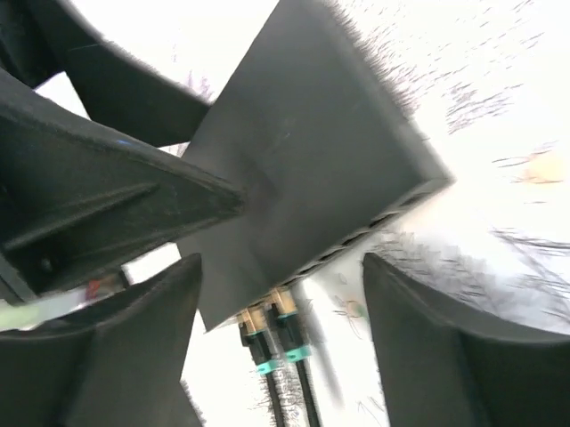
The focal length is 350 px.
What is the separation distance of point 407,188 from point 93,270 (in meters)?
0.113

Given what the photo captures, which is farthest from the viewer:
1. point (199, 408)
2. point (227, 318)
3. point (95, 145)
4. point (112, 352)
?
point (199, 408)

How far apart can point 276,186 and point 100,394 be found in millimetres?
104

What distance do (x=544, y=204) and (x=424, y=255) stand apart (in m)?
0.043

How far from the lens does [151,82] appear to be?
0.191 meters

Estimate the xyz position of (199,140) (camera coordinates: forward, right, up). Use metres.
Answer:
(0.194, -0.048, 0.043)

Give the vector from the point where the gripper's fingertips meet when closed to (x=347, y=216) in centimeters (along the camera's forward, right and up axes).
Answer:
(-1.9, 2.5, 1.9)

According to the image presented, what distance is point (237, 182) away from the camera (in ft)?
0.570

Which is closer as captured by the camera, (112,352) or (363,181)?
(112,352)

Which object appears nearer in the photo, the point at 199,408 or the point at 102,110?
the point at 102,110

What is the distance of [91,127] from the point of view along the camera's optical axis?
109mm

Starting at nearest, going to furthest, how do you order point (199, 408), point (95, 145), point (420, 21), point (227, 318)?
point (95, 145), point (420, 21), point (227, 318), point (199, 408)

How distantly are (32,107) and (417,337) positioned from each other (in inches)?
4.82

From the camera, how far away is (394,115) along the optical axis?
124 millimetres

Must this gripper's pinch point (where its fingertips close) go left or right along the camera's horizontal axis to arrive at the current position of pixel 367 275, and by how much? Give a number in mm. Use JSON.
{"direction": "right", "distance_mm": 35}

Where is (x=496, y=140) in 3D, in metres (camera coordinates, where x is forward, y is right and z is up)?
(0.114, 0.070, 0.025)

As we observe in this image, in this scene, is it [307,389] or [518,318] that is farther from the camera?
[307,389]

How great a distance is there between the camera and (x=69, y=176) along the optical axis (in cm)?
11.3

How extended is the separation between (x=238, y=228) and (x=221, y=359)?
117 mm

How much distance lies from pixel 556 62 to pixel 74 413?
0.150 meters

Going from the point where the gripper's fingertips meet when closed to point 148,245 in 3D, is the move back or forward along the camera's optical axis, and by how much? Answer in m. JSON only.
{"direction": "back", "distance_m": 0.018}

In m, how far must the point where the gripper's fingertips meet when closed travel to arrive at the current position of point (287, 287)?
0.033

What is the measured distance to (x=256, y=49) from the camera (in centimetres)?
15.6

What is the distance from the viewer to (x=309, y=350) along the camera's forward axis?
0.171 m

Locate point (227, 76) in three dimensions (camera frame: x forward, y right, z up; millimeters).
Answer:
(214, -35, 87)

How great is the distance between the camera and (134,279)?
342mm

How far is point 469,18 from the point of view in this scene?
0.117m
